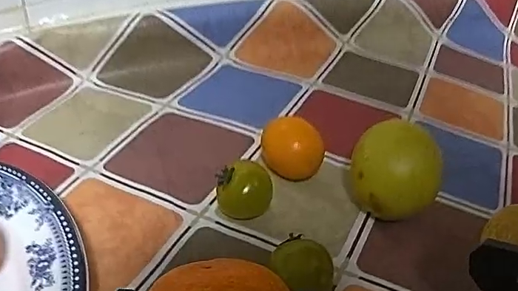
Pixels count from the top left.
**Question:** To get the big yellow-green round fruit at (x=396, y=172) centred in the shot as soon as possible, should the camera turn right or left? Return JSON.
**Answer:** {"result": "right"}

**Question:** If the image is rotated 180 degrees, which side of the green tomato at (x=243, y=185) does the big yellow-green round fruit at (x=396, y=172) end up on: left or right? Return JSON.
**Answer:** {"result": "left"}

